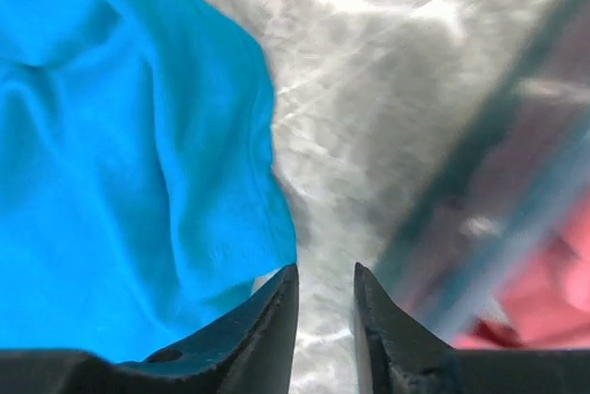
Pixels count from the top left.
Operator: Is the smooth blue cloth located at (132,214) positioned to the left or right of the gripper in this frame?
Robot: left
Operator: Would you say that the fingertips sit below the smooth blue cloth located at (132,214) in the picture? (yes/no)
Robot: yes
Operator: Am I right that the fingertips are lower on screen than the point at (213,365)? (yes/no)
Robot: no
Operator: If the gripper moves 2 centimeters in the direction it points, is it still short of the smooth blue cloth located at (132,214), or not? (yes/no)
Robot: yes
